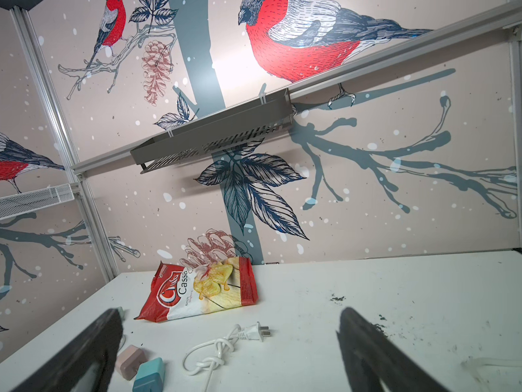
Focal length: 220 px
Q1. Do you need to move left to be aligned with the teal plug?
A1. yes

Q2. Does the TCP fall short of the teal plug after 20 centimetres along its heading?
A2. no

